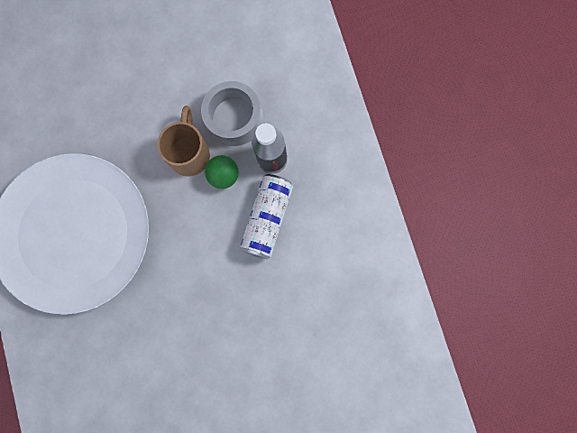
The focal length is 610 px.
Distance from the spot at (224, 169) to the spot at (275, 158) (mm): 94
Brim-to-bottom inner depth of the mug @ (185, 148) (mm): 71
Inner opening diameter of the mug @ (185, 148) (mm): 66
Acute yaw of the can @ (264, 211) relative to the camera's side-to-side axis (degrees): 73
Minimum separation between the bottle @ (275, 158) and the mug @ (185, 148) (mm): 83
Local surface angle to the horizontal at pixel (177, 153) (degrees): 0
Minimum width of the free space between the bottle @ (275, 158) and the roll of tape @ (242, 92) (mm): 24
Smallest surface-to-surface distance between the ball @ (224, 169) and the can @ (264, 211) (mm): 41
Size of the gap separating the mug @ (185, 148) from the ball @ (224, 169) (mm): 8
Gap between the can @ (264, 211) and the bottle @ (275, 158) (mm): 10
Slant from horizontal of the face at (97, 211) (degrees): 0
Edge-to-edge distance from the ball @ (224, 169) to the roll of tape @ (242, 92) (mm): 26
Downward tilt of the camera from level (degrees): 80
